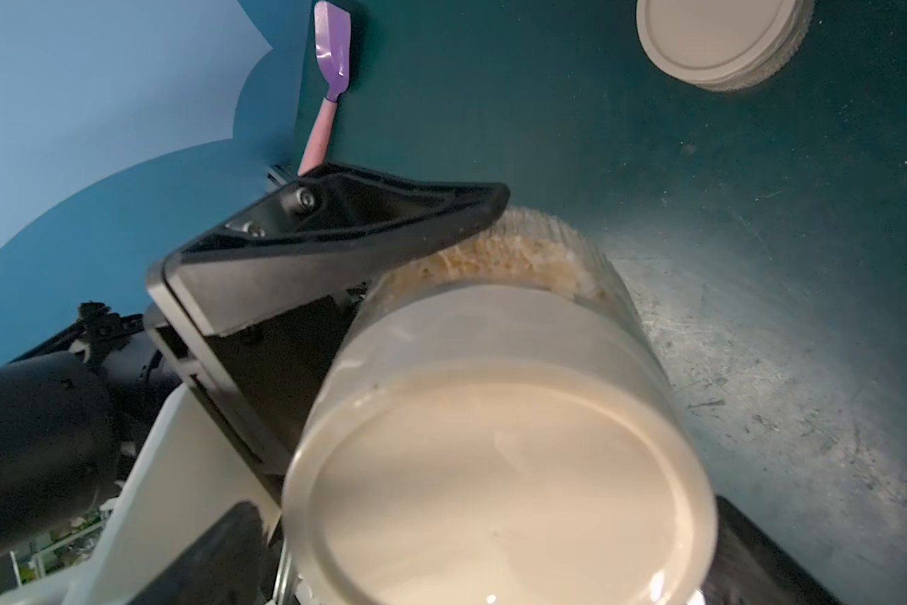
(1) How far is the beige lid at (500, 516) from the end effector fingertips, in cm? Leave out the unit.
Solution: 1.3
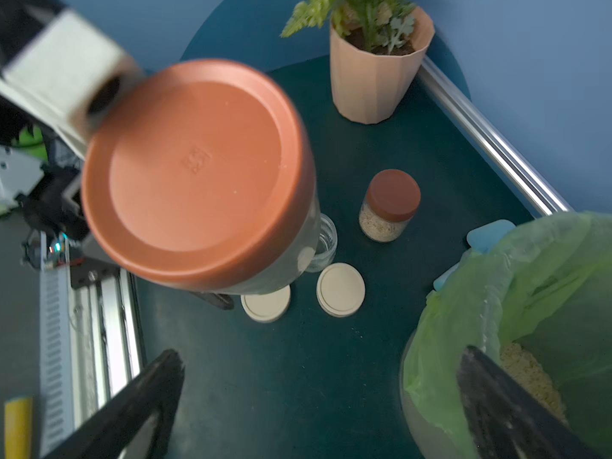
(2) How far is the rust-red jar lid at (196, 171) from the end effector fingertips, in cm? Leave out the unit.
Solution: 7.1
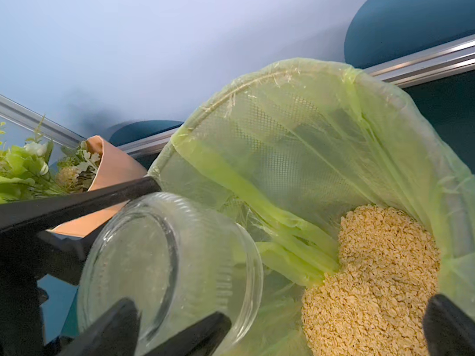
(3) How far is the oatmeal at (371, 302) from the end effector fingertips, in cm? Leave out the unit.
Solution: 30.7
